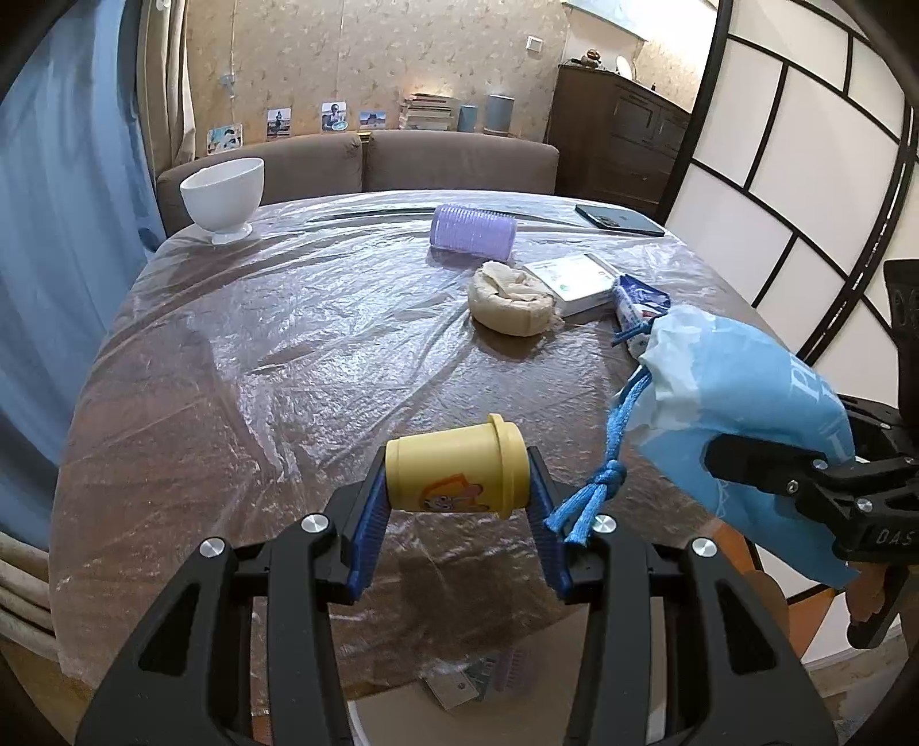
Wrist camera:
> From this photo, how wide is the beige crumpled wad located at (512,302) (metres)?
0.057 metres or so.
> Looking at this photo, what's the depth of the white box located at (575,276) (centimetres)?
Looks like 25.9 centimetres.
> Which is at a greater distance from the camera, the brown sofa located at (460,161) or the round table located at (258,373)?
Looks like the brown sofa.
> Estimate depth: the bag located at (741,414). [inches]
The camera is 3.4 inches from the bag located at (741,414).
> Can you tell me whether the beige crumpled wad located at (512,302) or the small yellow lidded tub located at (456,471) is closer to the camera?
The small yellow lidded tub is nearer.
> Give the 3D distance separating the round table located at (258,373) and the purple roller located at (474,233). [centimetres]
Close to 19.5 centimetres.
